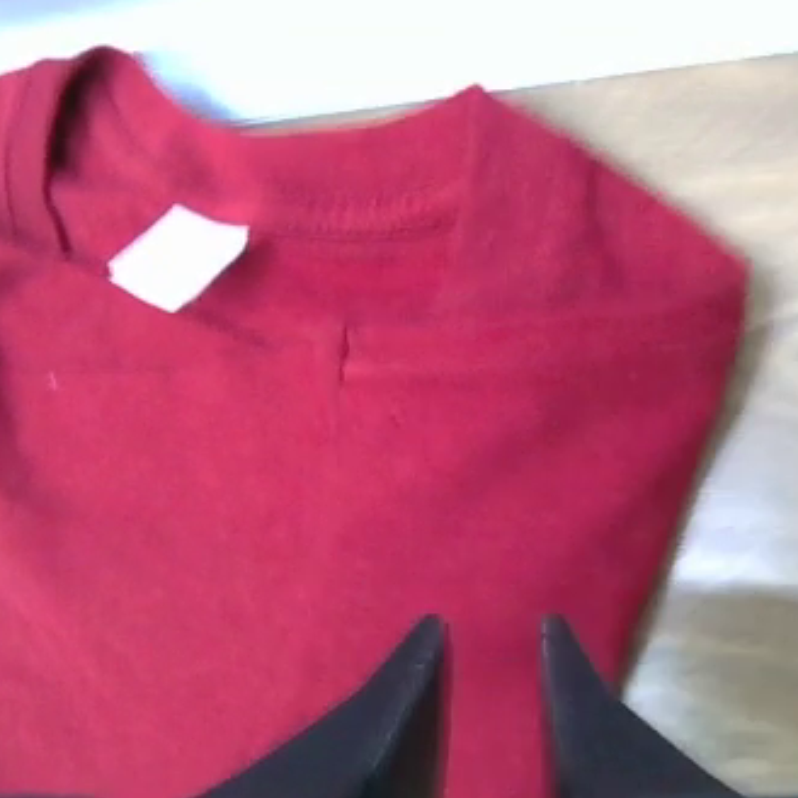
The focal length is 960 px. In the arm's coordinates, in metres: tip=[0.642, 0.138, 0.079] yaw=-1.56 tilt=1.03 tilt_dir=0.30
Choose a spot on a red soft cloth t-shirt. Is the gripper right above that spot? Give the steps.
Red soft cloth t-shirt: at (103, 537)
Going straight down, the gripper lands at: (606, 629)
Offset right in the image: about -0.140 m
Offset up in the image: about 0.024 m
Image right, in the arm's axes = (cos(yaw), sin(yaw)) = (cos(-1.56), sin(-1.56)) = (0.011, -1.000)
Image up, in the arm's axes = (-sin(yaw), cos(yaw)) = (1.000, 0.011)
Move = offset right * image right + offset up * image up = -0.140 * (0.011, -1.000) + 0.024 * (1.000, 0.011) = (0.022, 0.140) m
Target = tip + move = (0.642, 0.138) + (0.022, 0.140) = (0.664, 0.278) m
Distance to move = sqrt(0.022^2 + 0.140^2) = 0.142 m
Lined up (within 0.02 m)? 0.142 >= 0.02, so no
